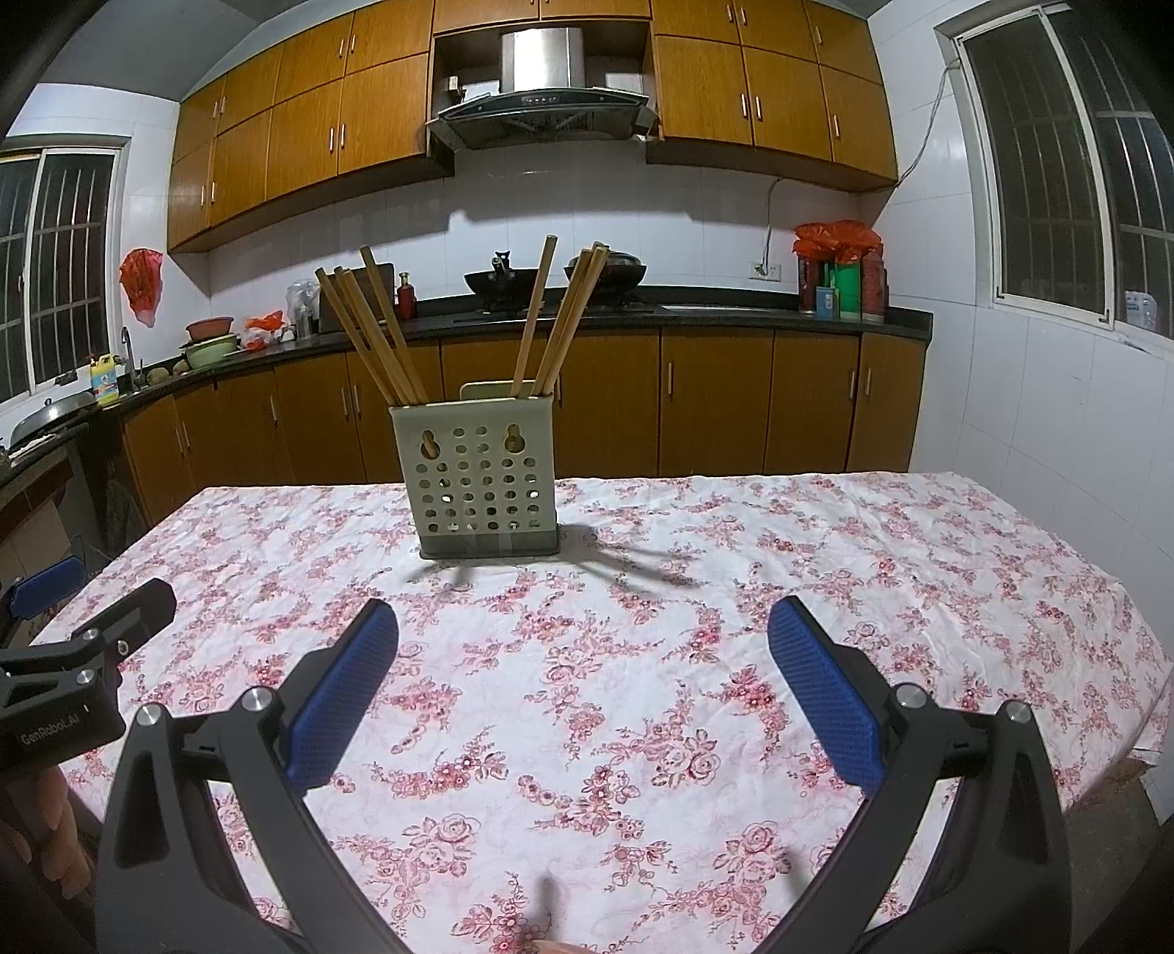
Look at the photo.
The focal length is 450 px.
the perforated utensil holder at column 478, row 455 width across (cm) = 12.9
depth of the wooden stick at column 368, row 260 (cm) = 27.3
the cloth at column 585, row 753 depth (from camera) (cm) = 21.4
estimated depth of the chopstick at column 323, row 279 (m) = 0.277
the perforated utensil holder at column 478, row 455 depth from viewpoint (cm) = 36.1
